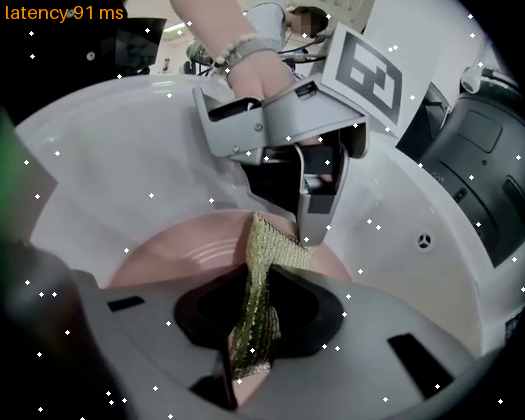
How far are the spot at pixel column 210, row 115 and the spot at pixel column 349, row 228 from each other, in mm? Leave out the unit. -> 258
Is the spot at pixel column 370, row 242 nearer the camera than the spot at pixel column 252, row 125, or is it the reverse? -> spot at pixel column 252, row 125
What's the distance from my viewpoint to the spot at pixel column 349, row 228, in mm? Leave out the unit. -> 195
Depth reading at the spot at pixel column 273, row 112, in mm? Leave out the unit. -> 69
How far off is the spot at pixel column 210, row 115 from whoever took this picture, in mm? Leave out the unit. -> 90
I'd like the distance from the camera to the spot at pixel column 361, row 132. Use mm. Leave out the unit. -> 65
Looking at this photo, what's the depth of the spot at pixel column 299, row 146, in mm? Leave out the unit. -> 97
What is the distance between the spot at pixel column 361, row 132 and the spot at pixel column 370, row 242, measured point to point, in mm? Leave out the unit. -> 170
